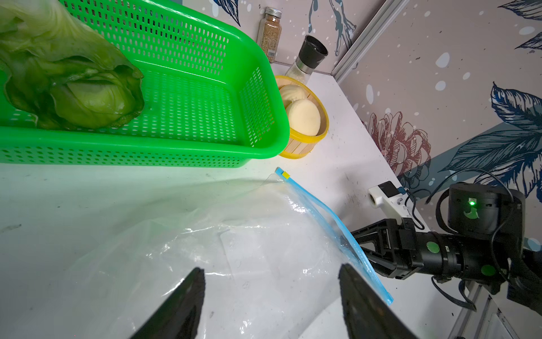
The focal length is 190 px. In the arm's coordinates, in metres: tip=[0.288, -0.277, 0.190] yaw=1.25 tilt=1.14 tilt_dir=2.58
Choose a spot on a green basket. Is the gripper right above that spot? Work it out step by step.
Green basket: at (213, 119)
Where the gripper would land: (201, 294)
Error right in the image ≈ -0.031 m (measured in the arm's xy plane; from this camera angle, the point appears right of the landing spot)
Error up in the image ≈ 0.258 m
Image right, in the arm's axes = (cos(yaw), sin(yaw)) = (cos(1.25), sin(1.25)) = (0.315, 0.949)
Image up, in the arm's axes = (-sin(yaw), cos(yaw)) = (-0.949, 0.315)
Move = error right × image right + error up × image up = -0.031 × (0.315, 0.949) + 0.258 × (-0.949, 0.315) = (-0.255, 0.052) m
New position = tip + move = (0.288, -0.277) + (-0.255, 0.052) = (0.033, -0.225) m
Distance to move = √((-0.255)² + 0.052²) = 0.260 m
Lined up (within 0.02 m)? 0.260 ≥ 0.02, so no
